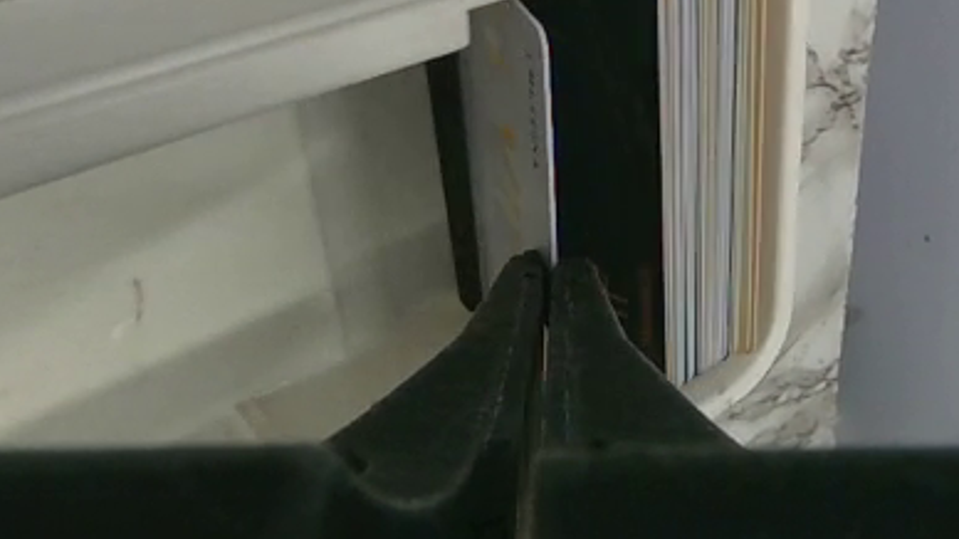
gap fingertips the white credit card at pixel (507, 132) = 2.5 cm.
